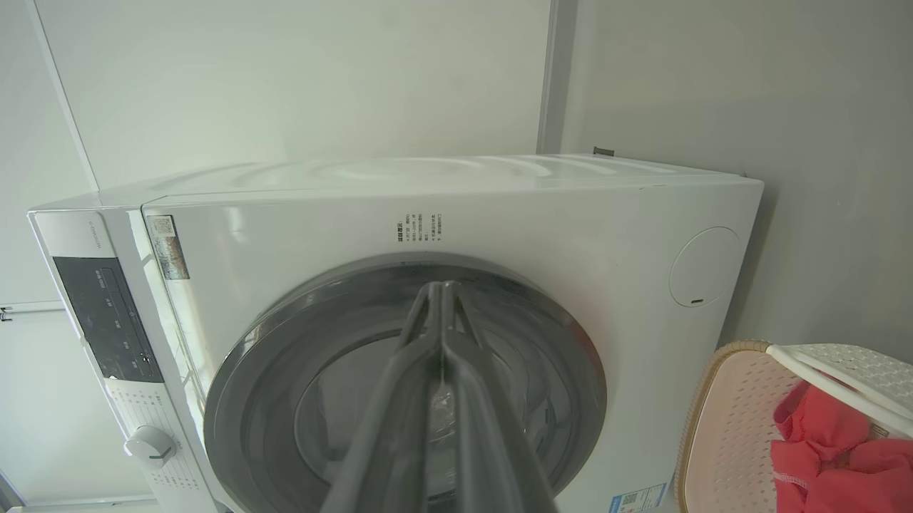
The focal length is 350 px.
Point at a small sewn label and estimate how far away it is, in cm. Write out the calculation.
Pixel: (419, 226)
Edges: (396, 228), (443, 228)
Apparent span = 443 - 396 = 47 px
Actual span ≈ 5.0 cm
Distance from the camera = focal length · actual span / apparent span = 350 · 5.0 / 47 = 37.2 cm
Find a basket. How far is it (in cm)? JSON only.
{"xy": [756, 369], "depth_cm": 35.5}
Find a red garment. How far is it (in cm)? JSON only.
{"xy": [825, 435], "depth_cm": 33.2}
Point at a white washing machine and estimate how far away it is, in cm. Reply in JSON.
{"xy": [242, 271], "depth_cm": 36.1}
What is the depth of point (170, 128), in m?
0.78
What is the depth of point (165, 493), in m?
0.51
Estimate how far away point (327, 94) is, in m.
0.81
